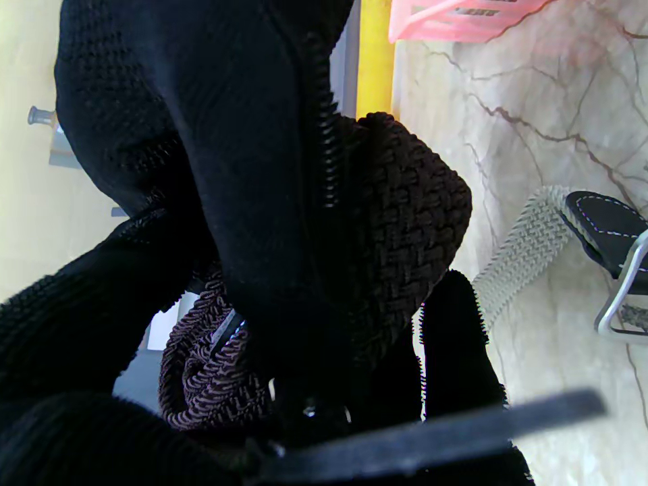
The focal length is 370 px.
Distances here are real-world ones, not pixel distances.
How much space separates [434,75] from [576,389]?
1.124 ft

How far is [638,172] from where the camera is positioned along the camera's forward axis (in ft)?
0.56

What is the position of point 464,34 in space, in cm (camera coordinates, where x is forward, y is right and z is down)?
(29.6, 10.7, -16.0)

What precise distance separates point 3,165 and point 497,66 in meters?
0.49

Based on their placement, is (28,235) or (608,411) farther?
(28,235)

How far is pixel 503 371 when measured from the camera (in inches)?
9.92

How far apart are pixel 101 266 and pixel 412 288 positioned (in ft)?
0.22

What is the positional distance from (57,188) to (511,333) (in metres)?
0.45

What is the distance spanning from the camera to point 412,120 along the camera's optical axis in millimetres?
477

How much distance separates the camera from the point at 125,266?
7.1 cm

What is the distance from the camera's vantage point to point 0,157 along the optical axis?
1.237 ft

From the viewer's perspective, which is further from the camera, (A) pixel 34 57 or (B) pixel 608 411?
(A) pixel 34 57

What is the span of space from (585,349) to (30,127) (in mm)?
534

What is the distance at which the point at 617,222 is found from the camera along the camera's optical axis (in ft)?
0.52

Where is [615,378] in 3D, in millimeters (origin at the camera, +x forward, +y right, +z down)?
(172, 131, 61)

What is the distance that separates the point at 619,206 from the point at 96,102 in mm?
202

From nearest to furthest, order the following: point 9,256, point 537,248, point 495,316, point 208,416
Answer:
point 208,416
point 537,248
point 495,316
point 9,256

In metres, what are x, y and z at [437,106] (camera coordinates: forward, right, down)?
(0.404, 0.118, -0.144)

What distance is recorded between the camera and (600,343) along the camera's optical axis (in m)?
0.18

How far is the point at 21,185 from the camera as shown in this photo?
0.38 m

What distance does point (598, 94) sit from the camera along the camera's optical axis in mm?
198

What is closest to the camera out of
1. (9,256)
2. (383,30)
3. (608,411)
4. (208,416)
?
(208,416)
